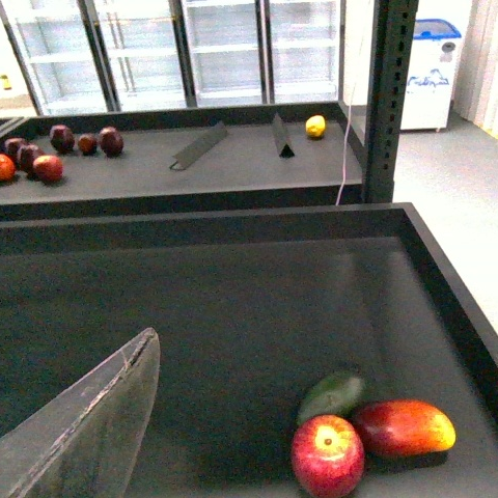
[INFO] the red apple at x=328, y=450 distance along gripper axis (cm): 19.2
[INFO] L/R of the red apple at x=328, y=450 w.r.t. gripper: right
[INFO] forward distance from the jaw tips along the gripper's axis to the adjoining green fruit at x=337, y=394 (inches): 10.9
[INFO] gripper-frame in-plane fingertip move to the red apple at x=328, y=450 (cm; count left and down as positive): [-2.6, 32.2]
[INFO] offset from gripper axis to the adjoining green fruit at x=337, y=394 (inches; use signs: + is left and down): [-1.7, 13.1]
